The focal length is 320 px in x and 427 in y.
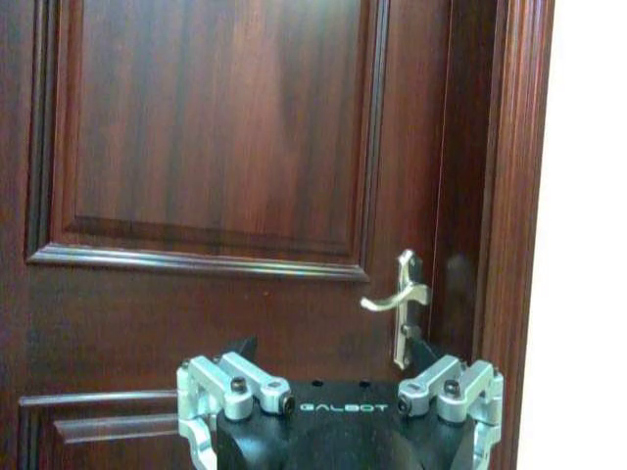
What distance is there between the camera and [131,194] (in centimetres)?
40.3

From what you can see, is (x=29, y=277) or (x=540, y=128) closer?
(x=29, y=277)

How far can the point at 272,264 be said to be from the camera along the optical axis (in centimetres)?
46.1

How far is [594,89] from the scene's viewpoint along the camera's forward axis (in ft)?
1.648

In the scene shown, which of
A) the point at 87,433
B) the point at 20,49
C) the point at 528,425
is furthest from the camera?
the point at 528,425

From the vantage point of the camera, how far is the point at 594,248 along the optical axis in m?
0.514

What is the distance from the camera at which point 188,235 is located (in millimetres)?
426

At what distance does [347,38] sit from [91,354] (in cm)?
47.8

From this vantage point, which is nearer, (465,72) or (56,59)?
(56,59)

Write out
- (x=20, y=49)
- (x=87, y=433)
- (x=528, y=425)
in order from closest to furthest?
1. (x=20, y=49)
2. (x=87, y=433)
3. (x=528, y=425)

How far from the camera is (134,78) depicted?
39.7 centimetres

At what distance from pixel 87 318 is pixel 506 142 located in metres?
0.575

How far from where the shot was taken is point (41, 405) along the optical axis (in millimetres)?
384

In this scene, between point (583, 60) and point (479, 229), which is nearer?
point (479, 229)

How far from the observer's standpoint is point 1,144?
359 millimetres

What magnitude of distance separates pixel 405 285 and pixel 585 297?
29.6 cm

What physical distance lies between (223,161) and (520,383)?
46.7 centimetres

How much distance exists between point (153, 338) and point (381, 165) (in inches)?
14.87

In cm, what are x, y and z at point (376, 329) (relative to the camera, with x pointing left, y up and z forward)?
(-9.5, -10.9, 51.2)

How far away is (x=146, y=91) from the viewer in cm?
40.2

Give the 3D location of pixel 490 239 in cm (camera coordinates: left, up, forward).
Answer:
(-24.0, 0.0, 44.0)

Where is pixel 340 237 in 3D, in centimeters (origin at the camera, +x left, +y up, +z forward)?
(-3.5, 0.2, 49.0)

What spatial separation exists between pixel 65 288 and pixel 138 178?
13.1 cm
